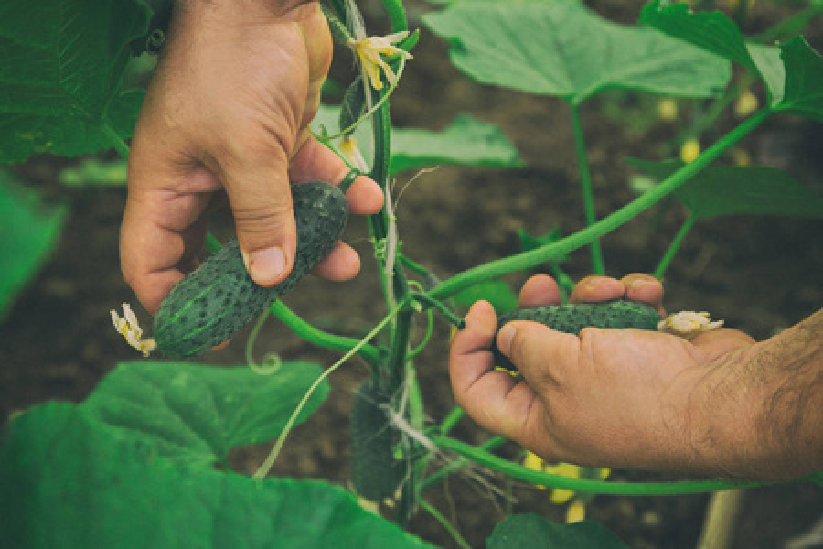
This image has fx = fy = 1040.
[INFO] the green stem located at column 600, row 226 z distance from camera (metres): 0.464
[INFO] the cucumber located at column 235, row 286 measured length (metres): 0.094
[INFO] distance from camera to the cucumber located at column 235, row 286 (metres): 0.413
